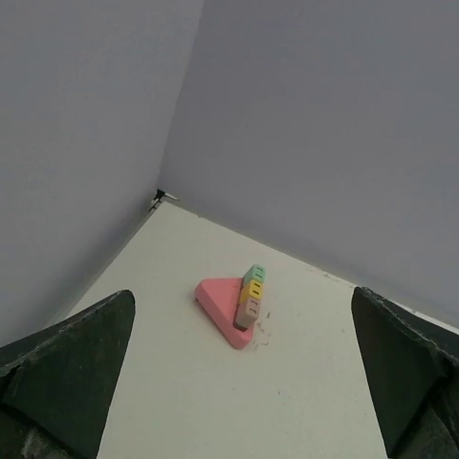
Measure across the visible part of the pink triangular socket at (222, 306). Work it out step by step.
Real size ≈ 12.2 cm
Edges: (216, 278), (232, 346)
Apparent size = √((232 − 216)² + (346 − 278)²) = 70 px
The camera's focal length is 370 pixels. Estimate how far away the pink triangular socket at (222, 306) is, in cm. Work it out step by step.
Depth = focal length × real size ÷ apparent size = 370 × 12.2 ÷ 70 = 64.5 cm
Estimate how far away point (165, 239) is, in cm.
77.5
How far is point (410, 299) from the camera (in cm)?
93.5
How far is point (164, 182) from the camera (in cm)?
89.6
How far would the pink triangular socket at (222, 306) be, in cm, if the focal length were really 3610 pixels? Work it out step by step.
Depth = focal length × real size ÷ apparent size = 3610 × 12.2 ÷ 70 = 629.2 cm
